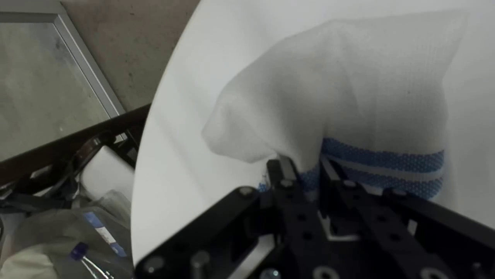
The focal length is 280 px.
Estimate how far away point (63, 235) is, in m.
0.560
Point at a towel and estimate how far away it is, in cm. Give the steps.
Location: (335, 97)
Endpoints: (216, 100), (445, 104)
Apparent span = √((445 - 216)² + (104 - 100)²) = 229 px
Actual span ≈ 11.8 cm
Depth = focal length × actual span / apparent span = 280 × 11.8 / 229 = 14.4 cm
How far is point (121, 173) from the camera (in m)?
0.514
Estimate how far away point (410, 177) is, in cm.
14.8
